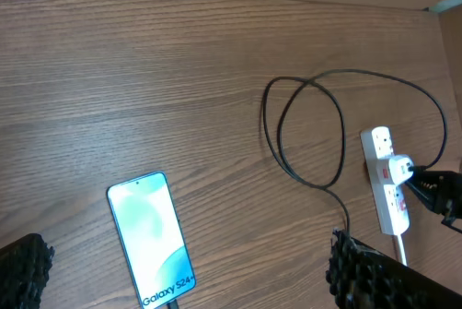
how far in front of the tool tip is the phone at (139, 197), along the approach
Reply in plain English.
Looks like 229 mm.
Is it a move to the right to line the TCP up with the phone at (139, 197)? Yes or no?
No.
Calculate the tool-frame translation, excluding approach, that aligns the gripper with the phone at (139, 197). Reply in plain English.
It's 64 mm to the left and 149 mm down.
